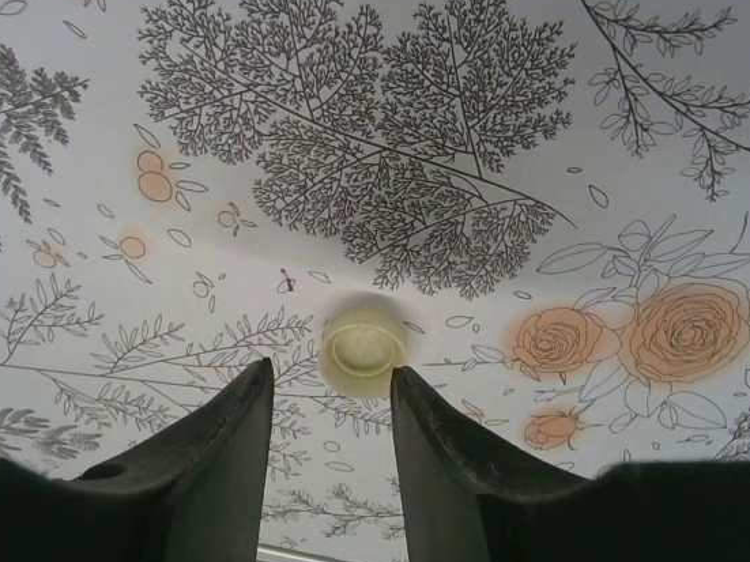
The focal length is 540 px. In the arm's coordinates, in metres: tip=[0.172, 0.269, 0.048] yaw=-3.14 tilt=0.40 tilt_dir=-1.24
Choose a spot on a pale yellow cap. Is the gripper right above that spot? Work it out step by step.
Pale yellow cap: pixel (364, 344)
Where the gripper would land: (347, 310)
Offset right in the picture: about 0.006 m
Offset up in the picture: about -0.013 m
Picture right, in the arm's axes = (cos(yaw), sin(yaw)) = (cos(-3.14), sin(-3.14)) = (-1.000, -0.002)
Picture up, in the arm's axes = (-sin(yaw), cos(yaw)) = (0.002, -1.000)
Move = offset right * picture right + offset up * picture up = 0.006 * (-1.000, -0.002) + (-0.013) * (0.002, -1.000) = (-0.006, 0.013) m
Target = tip + move = (0.172, 0.269) + (-0.006, 0.013) = (0.166, 0.282) m
Distance to move = sqrt((-0.006)^2 + 0.013^2) = 0.014 m
Lined up (within 0.02 m)? 0.014 < 0.02, so yes
